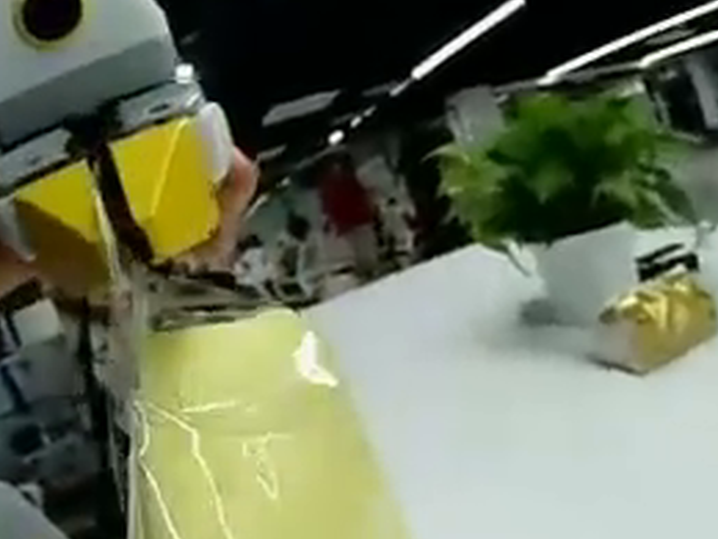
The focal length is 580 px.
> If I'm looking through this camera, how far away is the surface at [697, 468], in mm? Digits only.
360
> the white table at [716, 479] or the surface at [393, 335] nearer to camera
white table at [716, 479]
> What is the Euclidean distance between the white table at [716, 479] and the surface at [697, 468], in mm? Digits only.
23
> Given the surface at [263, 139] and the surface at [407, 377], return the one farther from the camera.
surface at [263, 139]
